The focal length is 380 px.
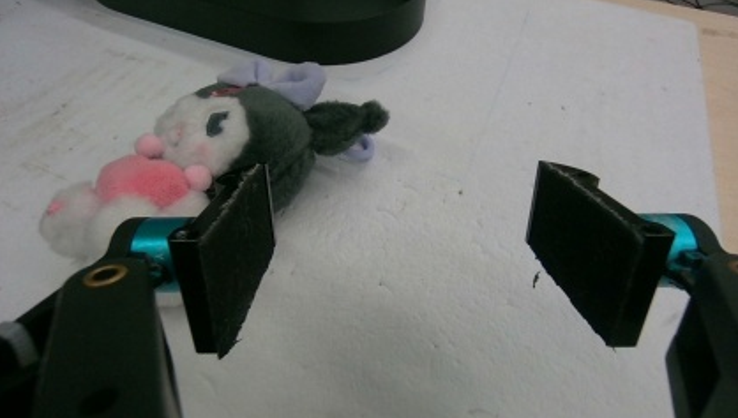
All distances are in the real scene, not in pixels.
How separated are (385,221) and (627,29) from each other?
26.8 cm

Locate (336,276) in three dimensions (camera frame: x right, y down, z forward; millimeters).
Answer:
(-14, 28, 162)

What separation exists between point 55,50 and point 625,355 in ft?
1.221

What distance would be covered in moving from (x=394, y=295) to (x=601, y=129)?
16.3 cm

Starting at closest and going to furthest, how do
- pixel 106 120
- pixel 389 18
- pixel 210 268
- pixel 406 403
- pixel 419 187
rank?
pixel 210 268 < pixel 406 403 < pixel 419 187 < pixel 106 120 < pixel 389 18

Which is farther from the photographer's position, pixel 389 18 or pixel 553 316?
pixel 389 18

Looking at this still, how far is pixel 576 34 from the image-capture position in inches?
11.30

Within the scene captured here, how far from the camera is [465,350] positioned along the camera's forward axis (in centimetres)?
14.4

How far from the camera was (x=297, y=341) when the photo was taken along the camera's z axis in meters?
0.145

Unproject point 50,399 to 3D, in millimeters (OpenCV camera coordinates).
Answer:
(-39, 23, 47)

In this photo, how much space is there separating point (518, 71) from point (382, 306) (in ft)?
0.626

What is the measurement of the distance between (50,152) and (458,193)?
214 mm

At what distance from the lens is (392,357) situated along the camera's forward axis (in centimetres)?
14.2

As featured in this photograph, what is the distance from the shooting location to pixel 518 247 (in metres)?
0.172

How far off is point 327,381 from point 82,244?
91 mm

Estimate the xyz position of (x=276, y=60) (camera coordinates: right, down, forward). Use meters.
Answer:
(-0.062, -0.100, 0.257)

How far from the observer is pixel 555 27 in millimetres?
294

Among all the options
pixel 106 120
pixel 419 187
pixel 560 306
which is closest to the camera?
pixel 560 306

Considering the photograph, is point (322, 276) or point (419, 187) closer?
point (322, 276)

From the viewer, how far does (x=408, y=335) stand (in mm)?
147

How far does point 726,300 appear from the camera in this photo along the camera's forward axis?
60 millimetres

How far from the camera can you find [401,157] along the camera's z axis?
0.205 meters

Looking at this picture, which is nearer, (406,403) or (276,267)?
(406,403)
